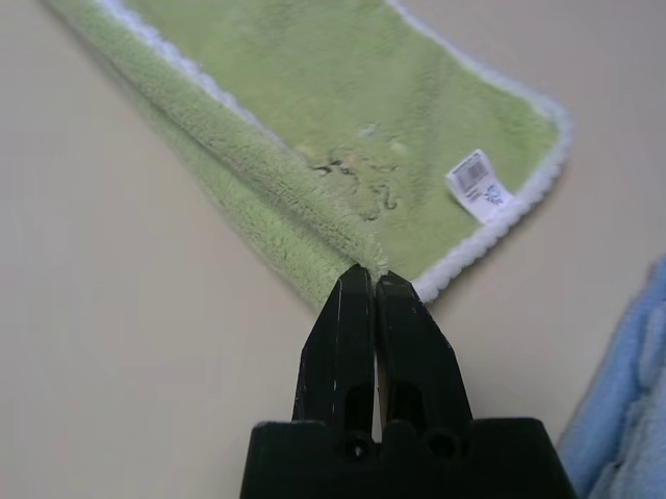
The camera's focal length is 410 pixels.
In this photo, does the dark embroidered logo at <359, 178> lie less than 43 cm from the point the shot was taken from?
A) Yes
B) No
A
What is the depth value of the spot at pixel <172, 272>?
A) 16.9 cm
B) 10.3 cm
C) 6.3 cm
A
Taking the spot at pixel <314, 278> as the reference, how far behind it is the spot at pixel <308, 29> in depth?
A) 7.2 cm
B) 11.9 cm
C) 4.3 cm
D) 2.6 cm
A
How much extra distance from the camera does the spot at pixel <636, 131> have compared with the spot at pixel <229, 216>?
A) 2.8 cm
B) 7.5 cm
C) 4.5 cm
B
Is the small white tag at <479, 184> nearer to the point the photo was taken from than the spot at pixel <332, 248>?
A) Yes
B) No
B
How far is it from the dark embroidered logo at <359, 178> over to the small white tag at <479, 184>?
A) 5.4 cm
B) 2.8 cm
A
